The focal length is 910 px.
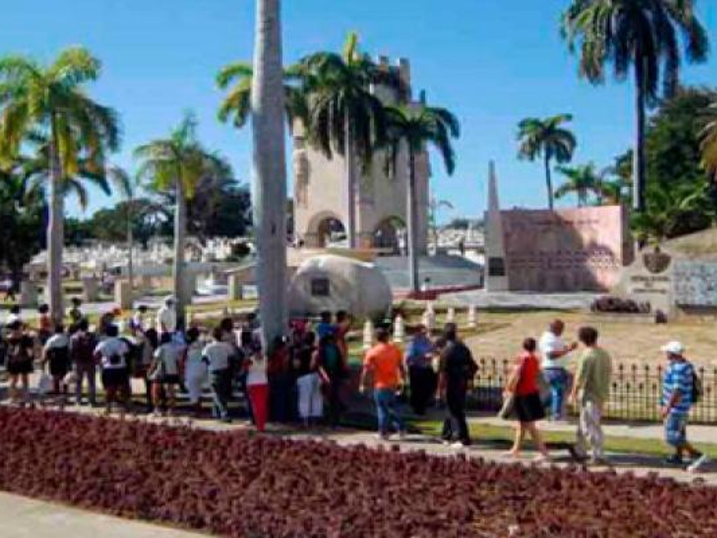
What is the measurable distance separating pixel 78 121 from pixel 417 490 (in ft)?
64.0

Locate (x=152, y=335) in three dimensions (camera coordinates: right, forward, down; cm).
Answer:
(-364, 1635, 118)

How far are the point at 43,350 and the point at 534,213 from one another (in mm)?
28960

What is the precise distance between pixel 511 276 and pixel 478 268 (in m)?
16.4

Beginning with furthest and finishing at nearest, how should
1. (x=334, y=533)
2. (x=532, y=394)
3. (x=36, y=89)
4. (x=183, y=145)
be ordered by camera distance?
(x=183, y=145)
(x=36, y=89)
(x=532, y=394)
(x=334, y=533)

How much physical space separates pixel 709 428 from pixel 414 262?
29306 mm

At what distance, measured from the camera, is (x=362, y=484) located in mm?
8702

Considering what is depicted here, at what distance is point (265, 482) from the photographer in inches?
354

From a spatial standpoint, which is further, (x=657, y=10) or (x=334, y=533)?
(x=657, y=10)

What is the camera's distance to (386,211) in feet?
213

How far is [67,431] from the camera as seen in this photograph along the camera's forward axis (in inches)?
467

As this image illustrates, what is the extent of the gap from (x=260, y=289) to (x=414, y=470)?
19.8 feet

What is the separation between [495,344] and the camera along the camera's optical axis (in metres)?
21.9

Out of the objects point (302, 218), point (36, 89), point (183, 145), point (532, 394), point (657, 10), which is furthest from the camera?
point (302, 218)

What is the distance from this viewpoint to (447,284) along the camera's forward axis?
55145 millimetres

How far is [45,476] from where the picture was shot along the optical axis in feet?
32.5

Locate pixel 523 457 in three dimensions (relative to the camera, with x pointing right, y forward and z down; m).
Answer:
(1.92, 10.39, 2.19)

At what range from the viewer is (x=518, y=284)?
42.1m

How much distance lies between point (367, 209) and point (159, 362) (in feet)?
167

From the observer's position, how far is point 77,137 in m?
25.4

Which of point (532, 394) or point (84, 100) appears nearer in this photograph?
point (532, 394)

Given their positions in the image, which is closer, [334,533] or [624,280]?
[334,533]

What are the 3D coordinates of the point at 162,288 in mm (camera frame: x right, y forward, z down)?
(-13419, 63043, 1337)
